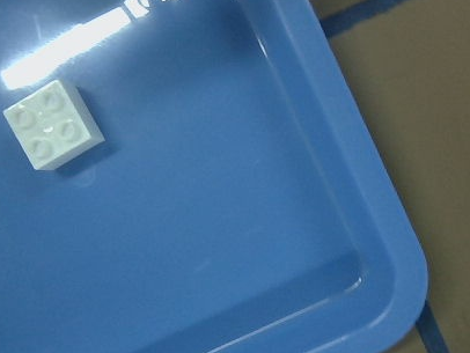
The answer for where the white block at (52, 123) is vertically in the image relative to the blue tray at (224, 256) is up.
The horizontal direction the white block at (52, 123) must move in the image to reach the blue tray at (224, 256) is right.
